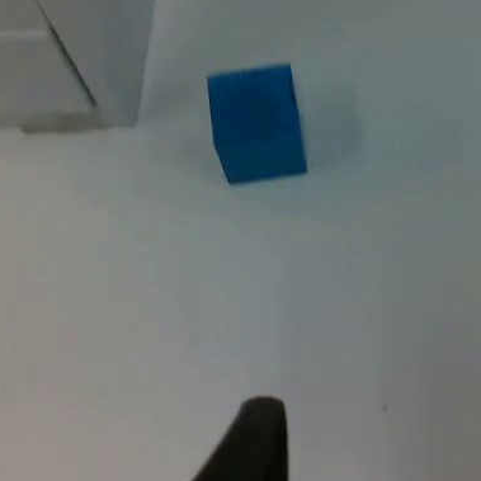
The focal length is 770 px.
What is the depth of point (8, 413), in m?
0.415
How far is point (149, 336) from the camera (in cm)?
42.9
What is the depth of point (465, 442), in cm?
39.3
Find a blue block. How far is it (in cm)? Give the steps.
Pixel: (254, 107)
Edge pixels: (247, 70), (264, 179)
Size in the image = sqrt((264 - 247)**2 + (179 - 70)**2) = 110 px
Physical size ~ 6.4 cm
Distance = focal length * physical size / size in the image = 770 * 6.4 / 110 = 44.8 cm
